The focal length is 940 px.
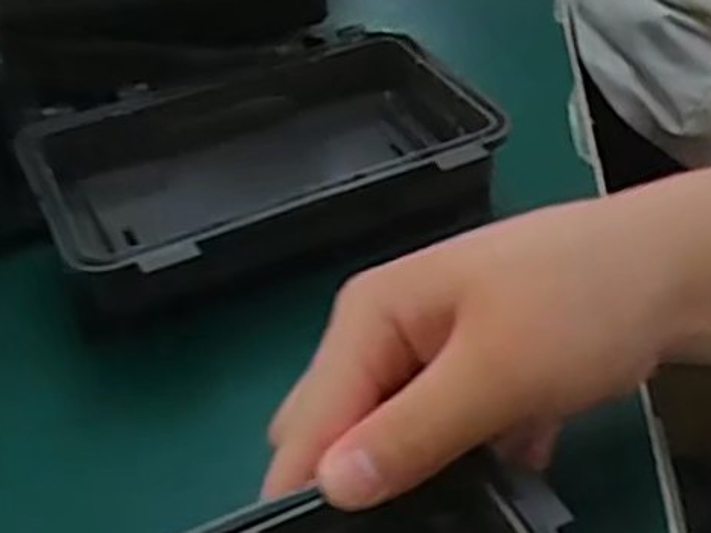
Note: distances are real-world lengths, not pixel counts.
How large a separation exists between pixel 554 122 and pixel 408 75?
1.003 ft

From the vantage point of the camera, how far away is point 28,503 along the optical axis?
1.021 ft

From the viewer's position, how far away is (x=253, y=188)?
0.392 metres

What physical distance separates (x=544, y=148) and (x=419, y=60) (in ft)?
1.033

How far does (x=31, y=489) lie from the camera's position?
0.313m

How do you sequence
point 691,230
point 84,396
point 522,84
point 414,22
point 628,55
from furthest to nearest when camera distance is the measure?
1. point 628,55
2. point 522,84
3. point 414,22
4. point 84,396
5. point 691,230

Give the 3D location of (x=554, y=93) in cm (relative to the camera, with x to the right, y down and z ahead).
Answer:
(14.2, -12.3, 67.5)

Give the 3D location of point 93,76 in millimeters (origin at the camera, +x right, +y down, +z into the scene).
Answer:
(-119, -86, 428)

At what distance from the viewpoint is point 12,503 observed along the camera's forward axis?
1.018ft

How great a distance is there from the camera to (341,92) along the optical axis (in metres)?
0.417

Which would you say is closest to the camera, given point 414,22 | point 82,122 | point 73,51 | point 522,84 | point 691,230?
point 691,230

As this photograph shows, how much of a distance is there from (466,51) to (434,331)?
0.398 m

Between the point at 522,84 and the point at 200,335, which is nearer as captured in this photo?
the point at 200,335

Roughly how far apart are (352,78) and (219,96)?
6.0 cm

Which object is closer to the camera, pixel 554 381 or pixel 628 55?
pixel 554 381

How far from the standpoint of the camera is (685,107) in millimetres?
789

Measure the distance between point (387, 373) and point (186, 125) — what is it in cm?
18.6

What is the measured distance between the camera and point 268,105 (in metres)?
0.403

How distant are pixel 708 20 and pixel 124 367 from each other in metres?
0.603

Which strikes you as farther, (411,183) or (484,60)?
(484,60)

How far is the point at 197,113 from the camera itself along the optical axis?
1.281 feet

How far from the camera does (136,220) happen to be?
0.369m

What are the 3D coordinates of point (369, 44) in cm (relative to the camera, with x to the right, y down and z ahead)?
(0.6, -9.7, 41.5)
